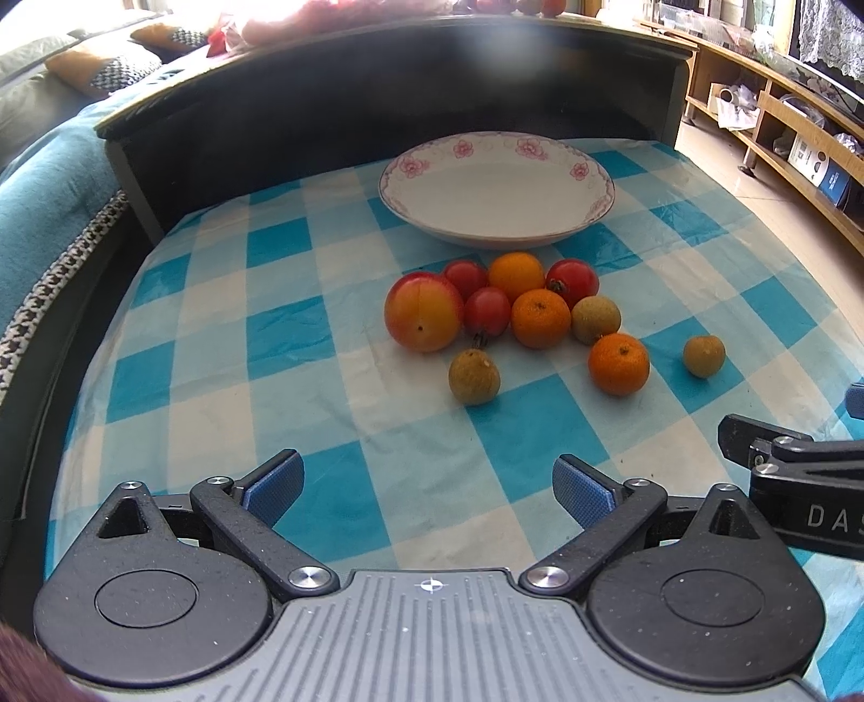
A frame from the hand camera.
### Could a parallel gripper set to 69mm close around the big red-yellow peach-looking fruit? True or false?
true

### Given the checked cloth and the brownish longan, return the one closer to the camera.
brownish longan

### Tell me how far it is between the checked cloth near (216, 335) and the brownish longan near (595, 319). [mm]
233

